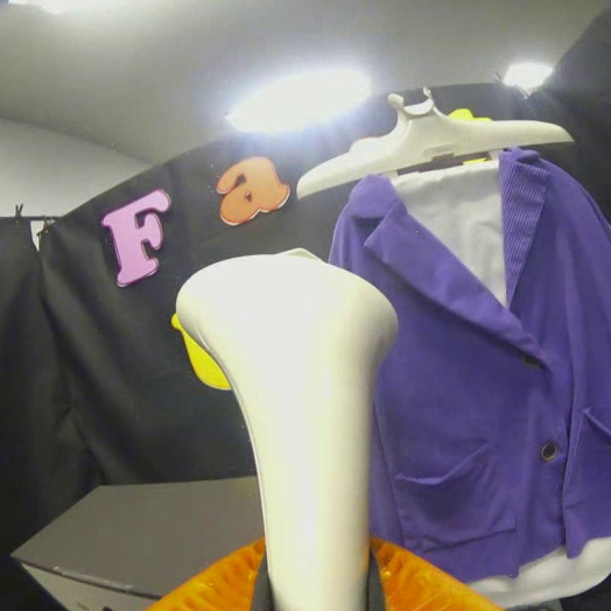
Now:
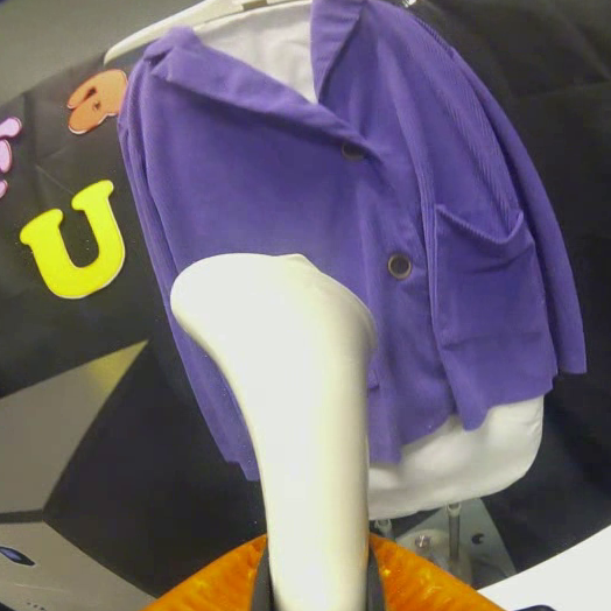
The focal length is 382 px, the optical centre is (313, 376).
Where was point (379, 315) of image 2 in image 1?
[528, 485]
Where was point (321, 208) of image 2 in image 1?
[498, 403]
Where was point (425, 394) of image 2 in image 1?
[545, 533]
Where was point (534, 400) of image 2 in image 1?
out of view
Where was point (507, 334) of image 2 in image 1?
out of view
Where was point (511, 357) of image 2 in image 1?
out of view
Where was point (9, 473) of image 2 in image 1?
hidden
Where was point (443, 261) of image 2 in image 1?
[579, 450]
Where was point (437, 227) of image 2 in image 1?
[581, 426]
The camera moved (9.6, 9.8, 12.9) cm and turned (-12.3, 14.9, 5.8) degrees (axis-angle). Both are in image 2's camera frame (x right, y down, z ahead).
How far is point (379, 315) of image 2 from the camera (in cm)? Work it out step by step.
Match in image 1: (528, 485)
Lens distortion: too large to triangulate
Estimated depth ≈ 33.6 cm
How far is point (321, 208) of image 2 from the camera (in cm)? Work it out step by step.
Match in image 1: (498, 403)
Lens distortion: too large to triangulate
Estimated depth ≈ 31.2 cm
